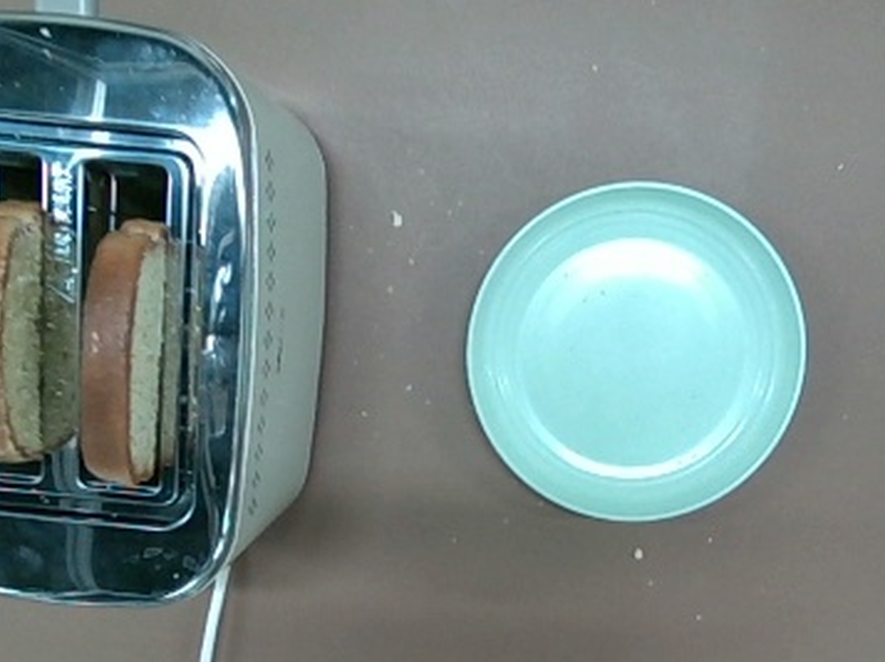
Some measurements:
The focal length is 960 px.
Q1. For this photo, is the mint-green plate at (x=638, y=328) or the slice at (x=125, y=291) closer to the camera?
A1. The slice, it seems.

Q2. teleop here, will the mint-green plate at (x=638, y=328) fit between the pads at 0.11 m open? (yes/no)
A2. No

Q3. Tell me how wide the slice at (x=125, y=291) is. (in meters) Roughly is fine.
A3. Probably around 0.03 m.

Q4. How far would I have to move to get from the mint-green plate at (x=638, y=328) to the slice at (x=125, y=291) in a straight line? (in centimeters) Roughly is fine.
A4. 31 cm

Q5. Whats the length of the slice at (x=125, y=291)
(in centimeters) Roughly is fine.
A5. It's 10 cm long.

